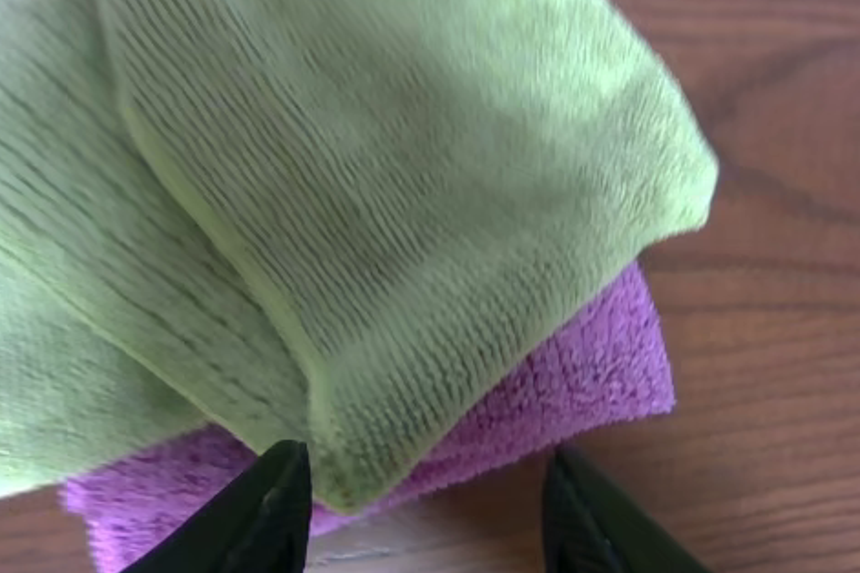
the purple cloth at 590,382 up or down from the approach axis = down
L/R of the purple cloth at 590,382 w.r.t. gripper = right
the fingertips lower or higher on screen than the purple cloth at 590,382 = lower
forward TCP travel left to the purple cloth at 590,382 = 5.3 cm
